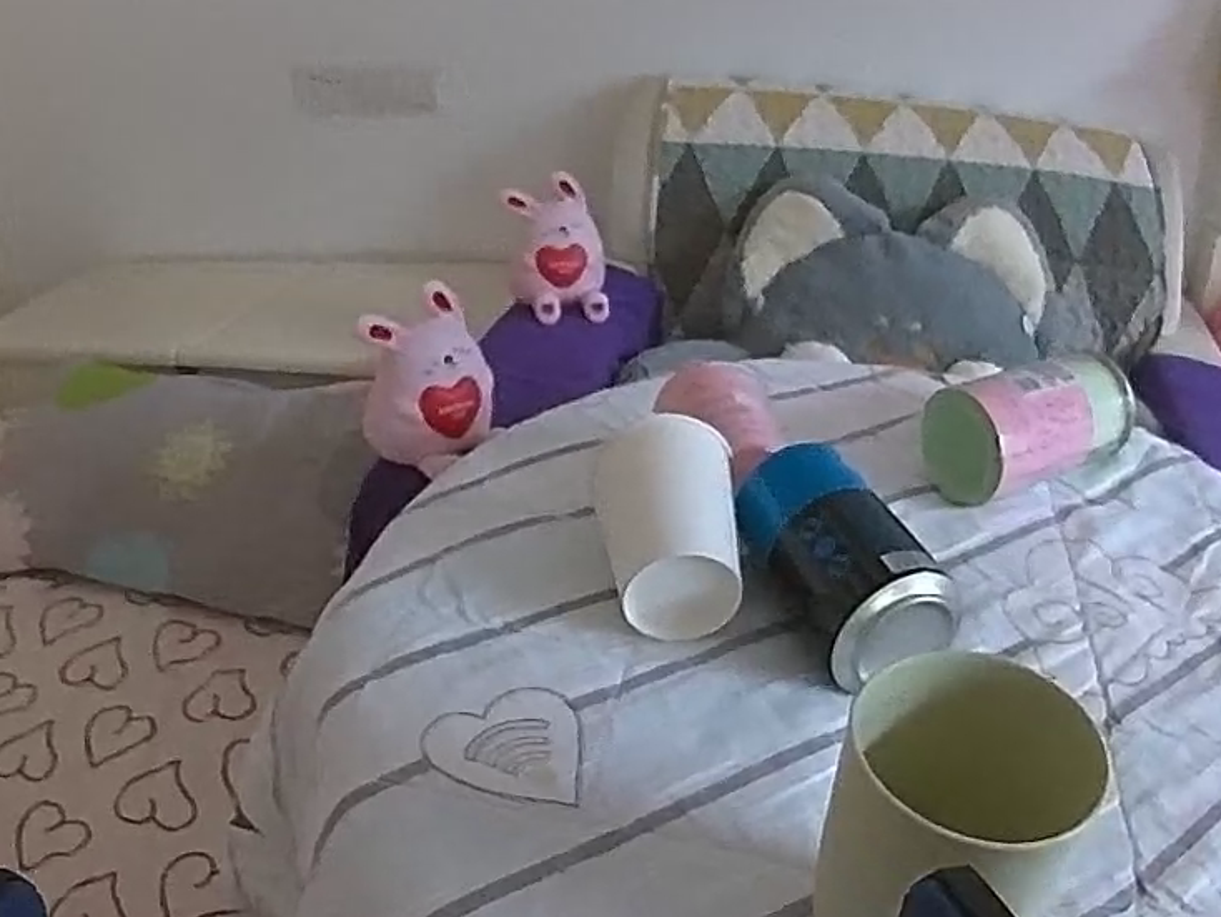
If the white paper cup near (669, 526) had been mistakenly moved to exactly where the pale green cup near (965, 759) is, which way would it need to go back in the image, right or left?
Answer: Left.
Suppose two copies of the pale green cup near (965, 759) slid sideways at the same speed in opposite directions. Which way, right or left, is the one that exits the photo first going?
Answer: Right.
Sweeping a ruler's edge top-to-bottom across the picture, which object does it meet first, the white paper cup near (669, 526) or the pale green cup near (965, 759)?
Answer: The white paper cup.
